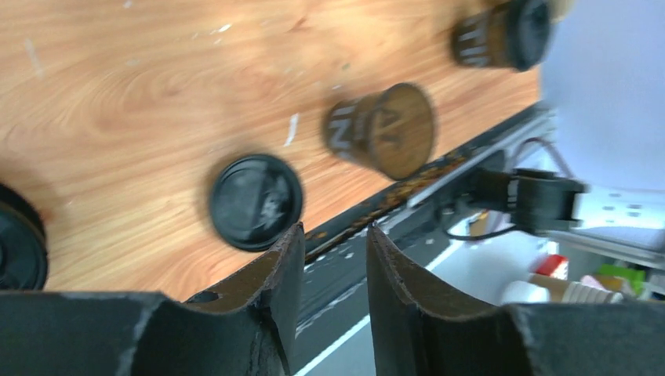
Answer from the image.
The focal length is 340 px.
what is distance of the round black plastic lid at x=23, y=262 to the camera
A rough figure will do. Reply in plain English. Around 18 cm.
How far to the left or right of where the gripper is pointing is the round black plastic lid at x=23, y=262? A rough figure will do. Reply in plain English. That's 17 cm to the left.
